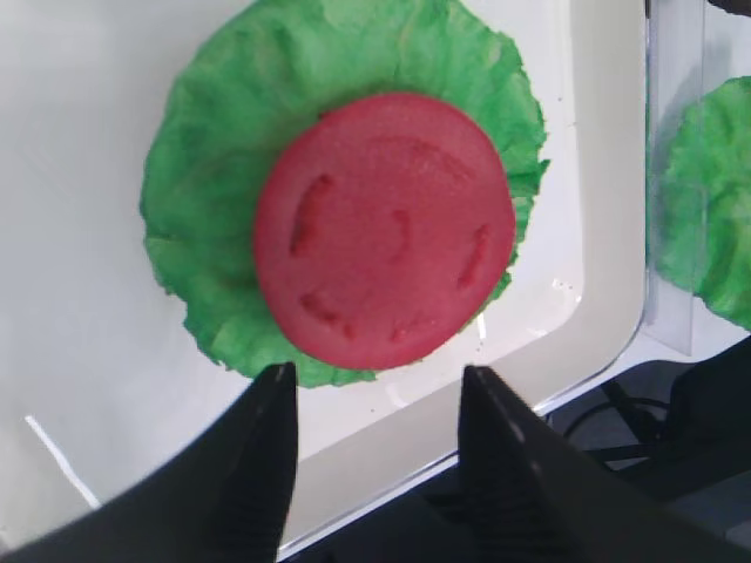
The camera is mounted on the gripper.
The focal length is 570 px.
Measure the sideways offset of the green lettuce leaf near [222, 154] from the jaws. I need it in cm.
left 3.9
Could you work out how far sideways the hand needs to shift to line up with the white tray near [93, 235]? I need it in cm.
left 7.7
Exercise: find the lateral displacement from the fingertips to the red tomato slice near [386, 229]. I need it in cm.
right 0.2
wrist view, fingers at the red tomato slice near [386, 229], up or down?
up
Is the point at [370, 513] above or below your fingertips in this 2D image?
below
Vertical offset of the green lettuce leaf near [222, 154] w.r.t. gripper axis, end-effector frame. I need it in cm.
up 4.2
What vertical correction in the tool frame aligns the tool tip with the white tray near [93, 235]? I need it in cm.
up 1.8
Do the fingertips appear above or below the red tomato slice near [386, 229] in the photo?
below
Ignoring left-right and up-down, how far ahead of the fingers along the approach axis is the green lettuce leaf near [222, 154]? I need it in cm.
4.0
